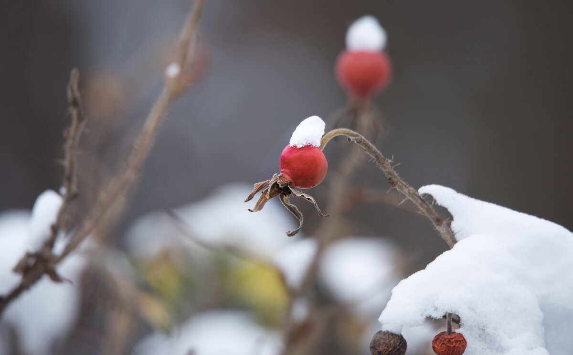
From the camera's viewpoint, is the brown dried plant stem @ (396,181) closer in than the small snow clump @ (43,218)?
A) No
B) Yes
B
distance camera the curled dried sepal @ (284,196)
A) 0.17 m
B) 0.11 m
C) 0.08 m
A
Estimate the distance from the camera to the spot at pixel (492,287).
A) 0.16 m
B) 0.25 m
A
Say which is more distant from the camera: the spot at pixel (535,260) or the spot at pixel (47,231).
A) the spot at pixel (47,231)
B) the spot at pixel (535,260)
A
I want to know how far the spot at pixel (448,304) is from the camera.
A) 0.09 m
B) 0.16 m
B
Roughly how far is the spot at pixel (448,304) from the curled dried sepal @ (284,196) in the actual scene?
A) 0.08 m
B) 0.05 m
B
